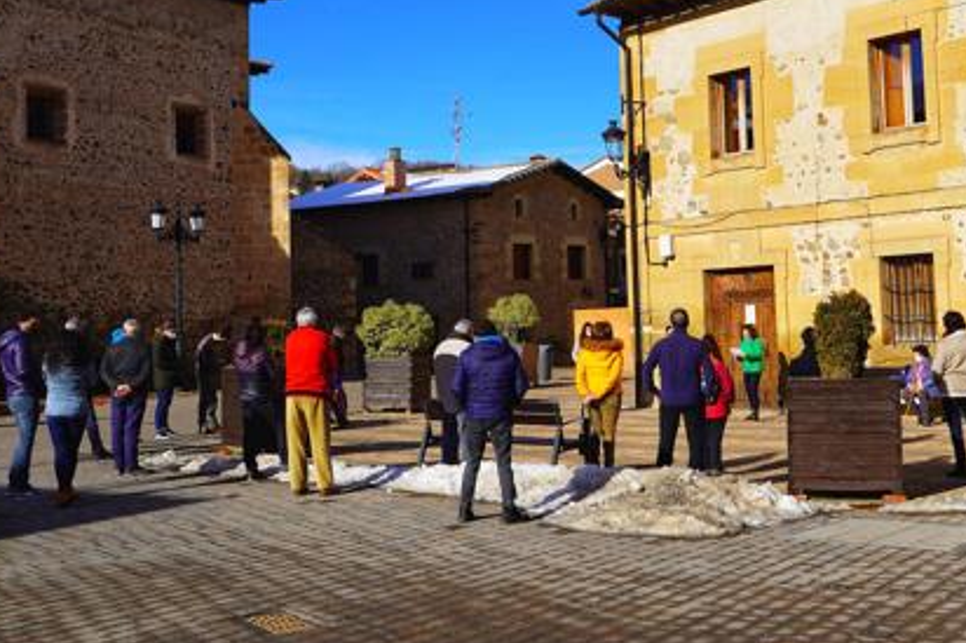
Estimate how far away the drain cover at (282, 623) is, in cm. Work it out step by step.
Edges: (248, 623), (310, 623)
Physical span ~ 32.0 cm
Span in the image = 310 - 248 = 62 px
Focal length ~ 1110 px
Distance from the camera = focal length * physical span / span in the image = 1110 * 32.0 / 62 = 572.9 cm
